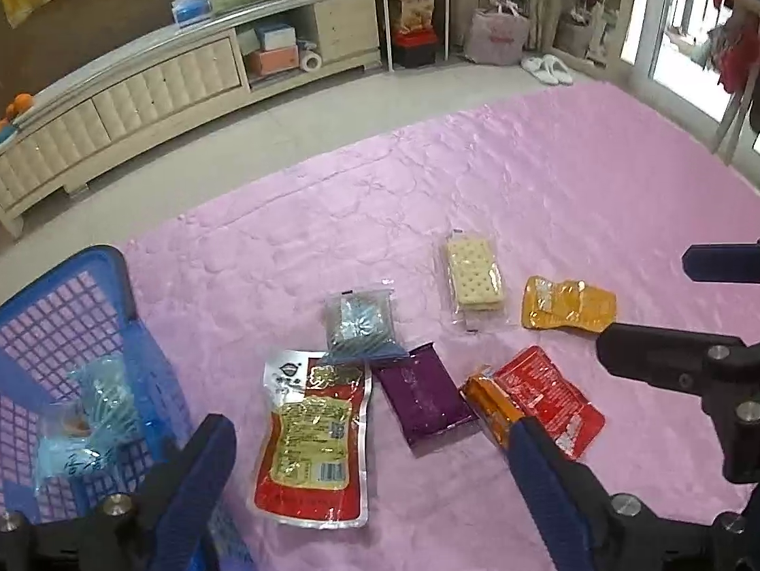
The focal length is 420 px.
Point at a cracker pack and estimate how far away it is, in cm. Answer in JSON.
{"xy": [475, 274], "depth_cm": 35.2}
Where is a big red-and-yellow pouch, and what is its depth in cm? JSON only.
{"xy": [314, 438], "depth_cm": 28.5}
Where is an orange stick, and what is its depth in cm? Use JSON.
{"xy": [489, 405], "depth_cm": 28.0}
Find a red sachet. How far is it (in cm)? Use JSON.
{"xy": [550, 397], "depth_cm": 28.9}
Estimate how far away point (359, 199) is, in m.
0.44
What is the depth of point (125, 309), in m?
0.22
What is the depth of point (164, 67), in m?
1.16
